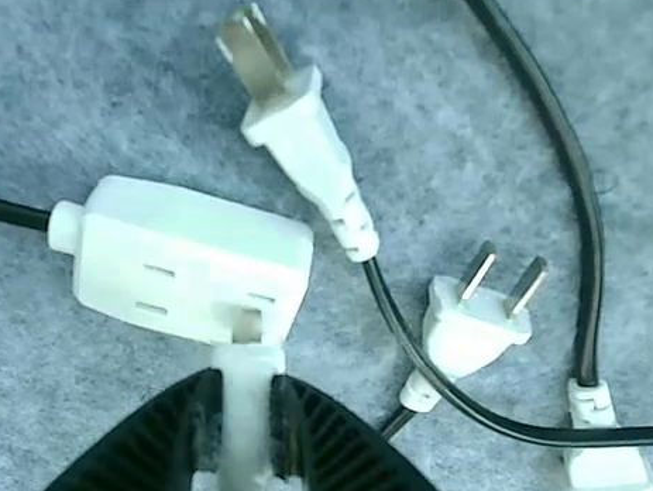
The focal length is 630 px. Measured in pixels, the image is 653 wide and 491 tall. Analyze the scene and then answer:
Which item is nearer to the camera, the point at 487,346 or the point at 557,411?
the point at 487,346

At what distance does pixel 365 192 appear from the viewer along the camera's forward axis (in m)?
0.14

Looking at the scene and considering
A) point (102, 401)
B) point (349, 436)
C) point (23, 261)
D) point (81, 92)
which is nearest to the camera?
point (349, 436)

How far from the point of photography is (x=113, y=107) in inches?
5.26

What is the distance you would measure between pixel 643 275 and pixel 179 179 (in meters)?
0.11

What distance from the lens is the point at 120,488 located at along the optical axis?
3.58 inches

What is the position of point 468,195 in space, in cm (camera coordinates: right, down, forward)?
(3.1, -1.1, 14.1)

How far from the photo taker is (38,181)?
0.472 feet

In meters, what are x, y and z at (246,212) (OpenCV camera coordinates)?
(-0.018, -0.007, 0.141)

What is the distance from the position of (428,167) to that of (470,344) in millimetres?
44

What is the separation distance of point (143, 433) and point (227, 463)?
0.077ft

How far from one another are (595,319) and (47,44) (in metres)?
0.14

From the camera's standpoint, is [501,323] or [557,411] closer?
[501,323]

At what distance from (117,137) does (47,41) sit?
0.074ft

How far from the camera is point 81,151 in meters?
0.14

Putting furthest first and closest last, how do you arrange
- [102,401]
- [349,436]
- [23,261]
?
[102,401]
[23,261]
[349,436]

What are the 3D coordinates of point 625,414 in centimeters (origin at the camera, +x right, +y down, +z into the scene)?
(8.1, 4.6, 17.5)

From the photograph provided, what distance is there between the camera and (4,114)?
0.14 m

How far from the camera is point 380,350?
0.548ft

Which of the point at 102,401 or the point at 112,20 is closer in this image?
the point at 112,20

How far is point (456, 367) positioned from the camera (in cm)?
15.6

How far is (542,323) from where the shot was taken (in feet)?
0.52

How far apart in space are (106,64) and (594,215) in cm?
10.6
